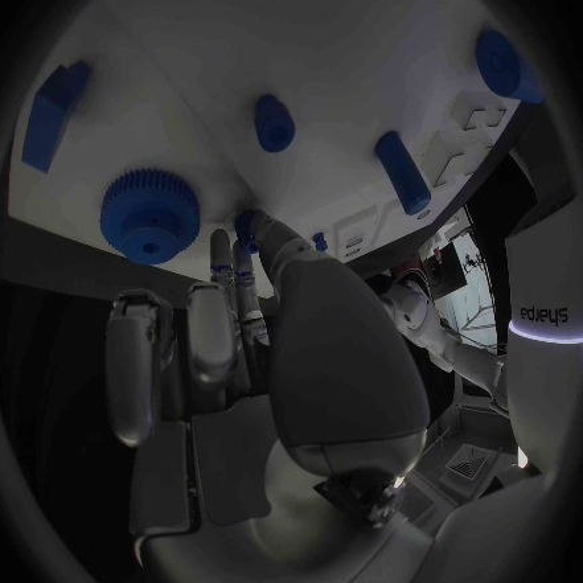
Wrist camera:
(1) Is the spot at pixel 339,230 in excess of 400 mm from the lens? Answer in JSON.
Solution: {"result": false}
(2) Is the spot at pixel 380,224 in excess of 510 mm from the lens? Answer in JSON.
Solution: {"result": false}
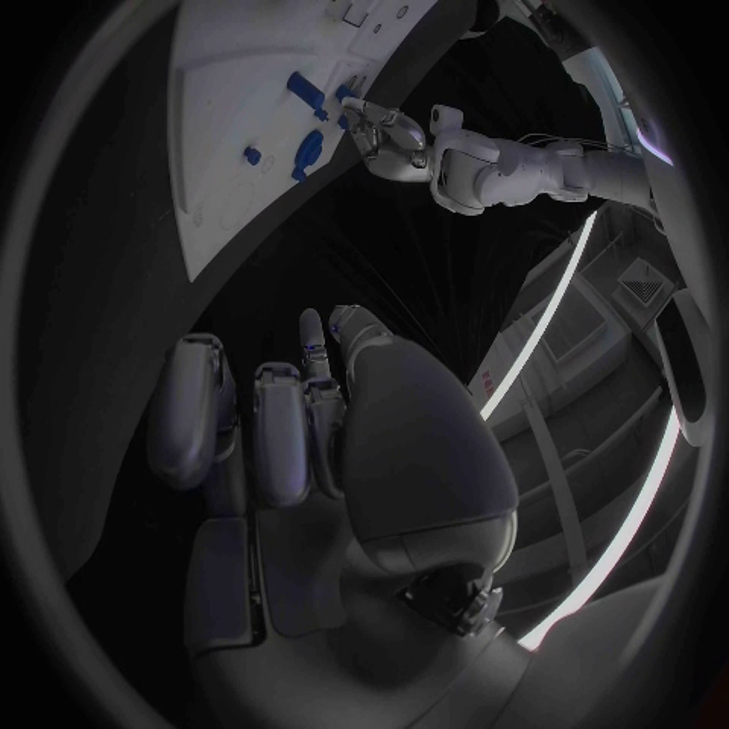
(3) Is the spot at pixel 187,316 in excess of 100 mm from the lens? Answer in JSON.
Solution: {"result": true}
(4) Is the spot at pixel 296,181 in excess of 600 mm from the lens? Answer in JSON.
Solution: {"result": false}
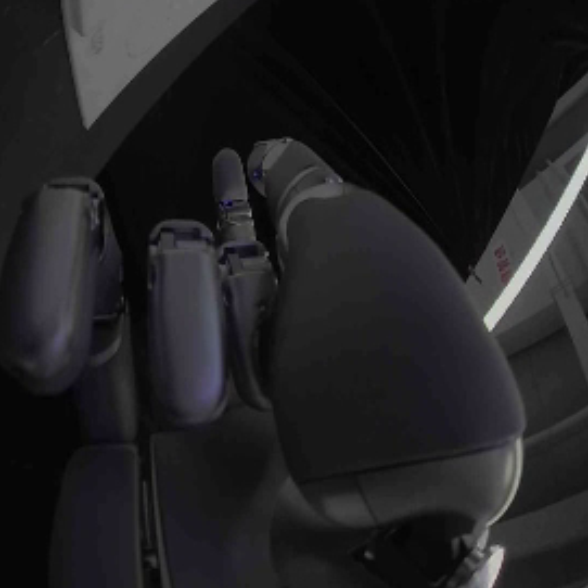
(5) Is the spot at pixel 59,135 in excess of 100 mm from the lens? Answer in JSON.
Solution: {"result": true}
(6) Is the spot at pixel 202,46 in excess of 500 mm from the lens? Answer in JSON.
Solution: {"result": false}
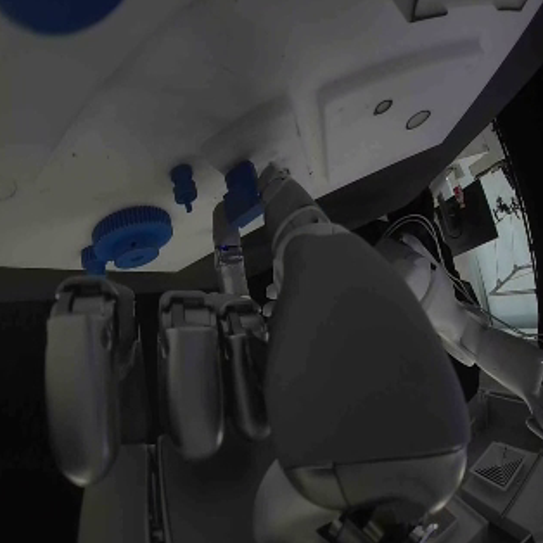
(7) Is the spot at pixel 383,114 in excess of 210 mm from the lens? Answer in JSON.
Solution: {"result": false}
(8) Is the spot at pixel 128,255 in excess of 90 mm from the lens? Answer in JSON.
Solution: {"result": true}
